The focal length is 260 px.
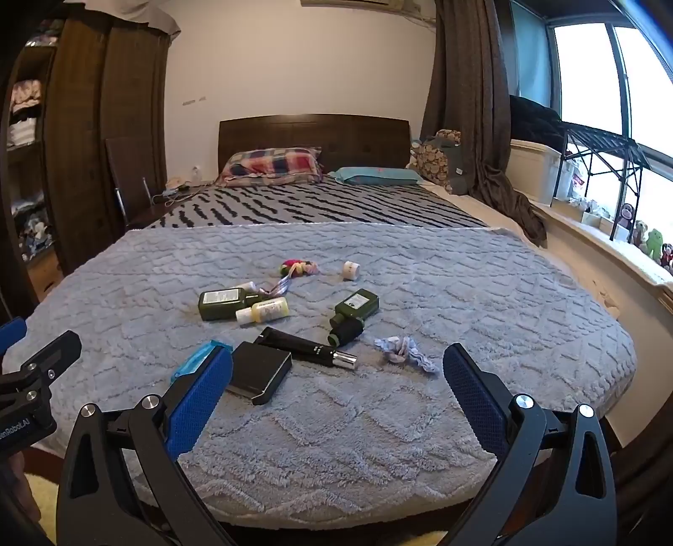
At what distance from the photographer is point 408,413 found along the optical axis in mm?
241

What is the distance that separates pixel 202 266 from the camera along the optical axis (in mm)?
533

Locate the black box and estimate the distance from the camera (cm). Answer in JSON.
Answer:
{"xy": [258, 371], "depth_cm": 26.8}

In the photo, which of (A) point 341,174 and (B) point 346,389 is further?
(A) point 341,174

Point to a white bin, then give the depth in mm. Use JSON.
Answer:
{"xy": [534, 168], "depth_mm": 959}

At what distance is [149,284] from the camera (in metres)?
0.450

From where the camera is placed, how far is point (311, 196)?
1.193 m

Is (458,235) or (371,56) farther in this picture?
(371,56)

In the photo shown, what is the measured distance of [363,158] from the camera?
180.1 cm

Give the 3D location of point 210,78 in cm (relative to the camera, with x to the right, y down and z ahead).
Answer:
(-98.7, -156.6, 141.8)

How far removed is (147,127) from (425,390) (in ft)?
7.564

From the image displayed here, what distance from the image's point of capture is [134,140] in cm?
124.1

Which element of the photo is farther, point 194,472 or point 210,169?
point 210,169

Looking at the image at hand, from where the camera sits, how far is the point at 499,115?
1.006 meters

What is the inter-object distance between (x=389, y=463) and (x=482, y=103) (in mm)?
1634

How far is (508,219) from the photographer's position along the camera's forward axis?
1015 mm

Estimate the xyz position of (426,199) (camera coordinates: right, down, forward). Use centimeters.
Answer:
(47.7, -40.3, 125.9)

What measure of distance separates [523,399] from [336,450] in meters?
0.205

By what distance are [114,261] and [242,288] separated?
50.1 centimetres
